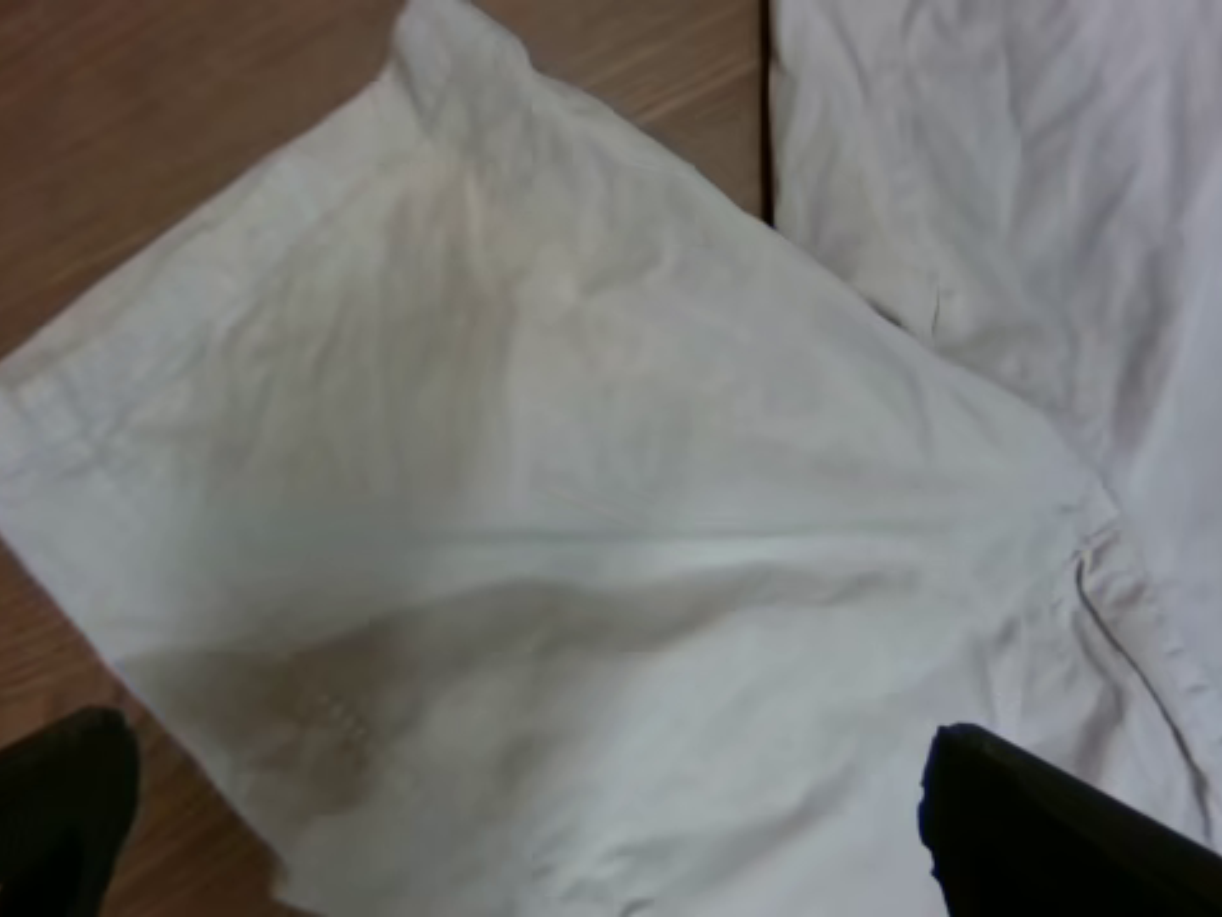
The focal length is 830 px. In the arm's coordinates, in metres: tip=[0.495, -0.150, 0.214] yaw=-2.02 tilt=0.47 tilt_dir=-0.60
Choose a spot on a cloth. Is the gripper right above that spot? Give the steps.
Cloth: at (551, 546)
Spot straight below the gripper: (485, 556)
Gap right in the image ≈ 0.024 m
Gap up in the image ≈ 0.004 m
Image right, in the arm's axes = (cos(yaw), sin(yaw)) = (cos(-2.02), sin(-2.02)) = (-0.434, -0.901)
Image up, in the arm's axes = (-sin(yaw), cos(yaw)) = (0.901, -0.434)
Move = gap right × image right + gap up × image up = 0.024 × (-0.434, -0.901) + 0.004 × (0.901, -0.434) = (-0.007, -0.023) m
Goal = tip + move = (0.495, -0.150) + (-0.007, -0.023) = (0.488, -0.173) m
Length of the move = √((-0.007)² + (-0.023)²) = 0.024 m
Lined up (within 0.02 m)? 0.024 ≥ 0.02, so no
